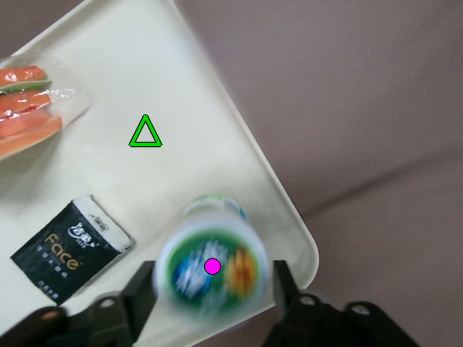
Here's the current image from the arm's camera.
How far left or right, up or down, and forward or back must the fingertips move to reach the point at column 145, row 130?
2.4 inches left, then 3.1 inches up, then 2.8 inches forward
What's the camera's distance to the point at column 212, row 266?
5.1 inches
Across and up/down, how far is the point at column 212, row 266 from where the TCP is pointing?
0.0 inches left, then 0.5 inches up
